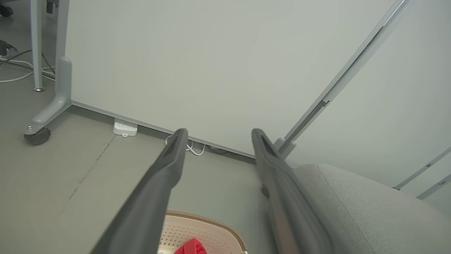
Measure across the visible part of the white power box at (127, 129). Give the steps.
True span ≈ 9.5 cm
Endpoints: (114, 125), (136, 132)
Span in the image = √((136 − 114)² + (132 − 125)²) = 23 px
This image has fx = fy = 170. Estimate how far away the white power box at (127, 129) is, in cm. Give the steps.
Distance = focal length × true span / span in the image = 170 × 9.5 / 23 = 70.2 cm
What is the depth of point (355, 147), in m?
0.991
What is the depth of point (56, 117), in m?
0.656
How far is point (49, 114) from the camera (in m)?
0.572
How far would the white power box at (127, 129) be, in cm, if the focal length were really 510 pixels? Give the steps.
Distance = focal length × true span / span in the image = 510 × 9.5 / 23 = 210.7 cm
